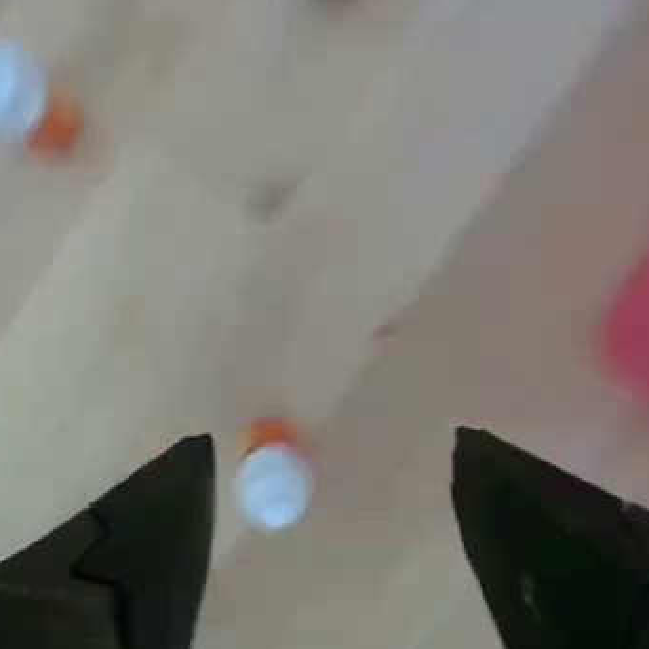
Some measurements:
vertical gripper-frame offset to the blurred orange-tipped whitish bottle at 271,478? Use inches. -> Should be 1 in down.
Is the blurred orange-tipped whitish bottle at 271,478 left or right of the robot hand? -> From what I can see, left.
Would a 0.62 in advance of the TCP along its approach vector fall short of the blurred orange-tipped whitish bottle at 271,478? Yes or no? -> yes
